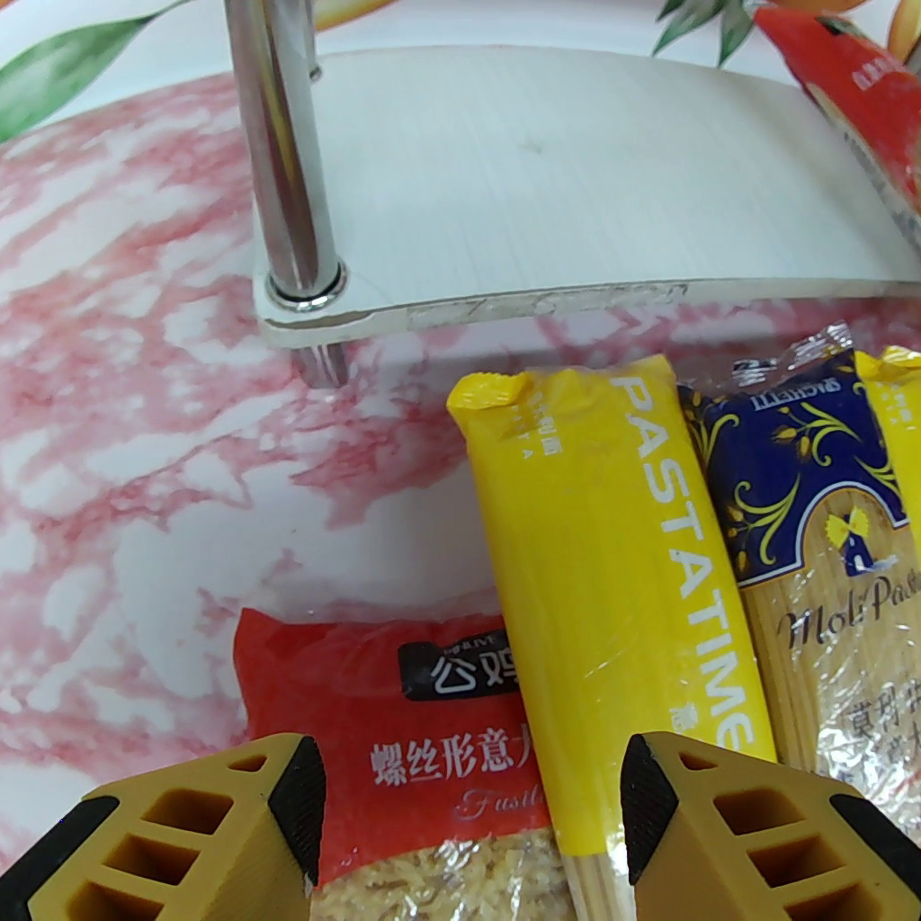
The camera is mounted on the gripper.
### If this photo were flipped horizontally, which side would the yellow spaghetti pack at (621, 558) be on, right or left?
Left.

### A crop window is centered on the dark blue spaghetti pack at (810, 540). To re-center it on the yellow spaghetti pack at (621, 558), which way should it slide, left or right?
Left.

